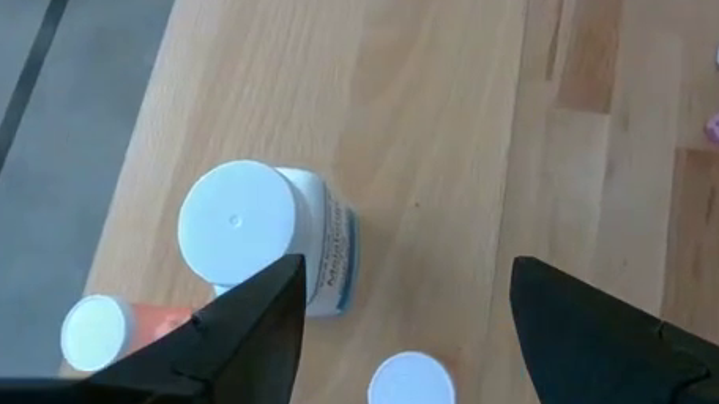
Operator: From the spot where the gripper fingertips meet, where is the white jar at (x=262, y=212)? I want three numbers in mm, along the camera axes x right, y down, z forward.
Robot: -43, -13, 44
